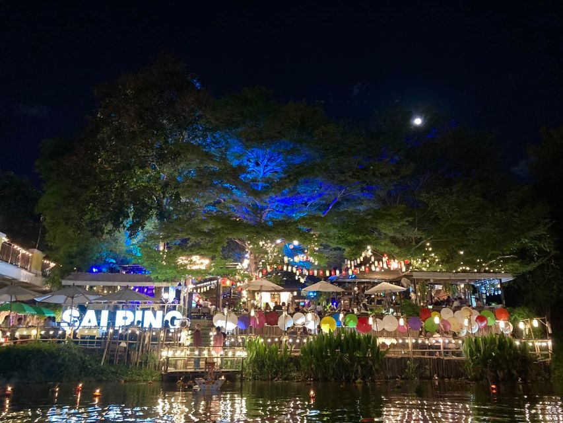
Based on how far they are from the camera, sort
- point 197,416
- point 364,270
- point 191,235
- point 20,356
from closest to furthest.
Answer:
point 197,416 → point 20,356 → point 191,235 → point 364,270

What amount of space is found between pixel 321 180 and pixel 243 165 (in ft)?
11.9

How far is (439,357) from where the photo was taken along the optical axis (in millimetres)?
15078

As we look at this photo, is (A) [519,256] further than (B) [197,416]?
Yes

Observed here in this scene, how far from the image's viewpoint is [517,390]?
12.4 m

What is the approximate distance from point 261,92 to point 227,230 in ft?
21.2

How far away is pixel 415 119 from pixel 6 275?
24.3 meters

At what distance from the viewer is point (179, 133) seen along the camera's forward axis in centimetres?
2227

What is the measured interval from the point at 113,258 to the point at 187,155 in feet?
35.1

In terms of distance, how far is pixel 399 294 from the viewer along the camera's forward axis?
2198 centimetres

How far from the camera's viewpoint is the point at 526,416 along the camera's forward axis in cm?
875

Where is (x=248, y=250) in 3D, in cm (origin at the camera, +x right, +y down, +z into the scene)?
(-153, 178, 2020)

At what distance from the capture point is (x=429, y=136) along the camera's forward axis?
26.5 m

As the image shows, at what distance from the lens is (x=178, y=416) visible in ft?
28.0

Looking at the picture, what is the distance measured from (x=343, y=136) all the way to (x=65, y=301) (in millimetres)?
14386

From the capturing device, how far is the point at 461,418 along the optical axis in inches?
333

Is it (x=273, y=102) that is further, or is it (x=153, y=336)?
(x=273, y=102)

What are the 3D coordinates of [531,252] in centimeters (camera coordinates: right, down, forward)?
(1253, 203, 2189)

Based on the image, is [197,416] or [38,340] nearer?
[197,416]

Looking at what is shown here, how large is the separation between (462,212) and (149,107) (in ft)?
53.0

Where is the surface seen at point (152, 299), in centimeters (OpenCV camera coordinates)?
(-520, 356, 1767)

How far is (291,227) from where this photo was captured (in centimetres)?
1806

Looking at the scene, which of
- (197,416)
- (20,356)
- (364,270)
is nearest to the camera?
(197,416)
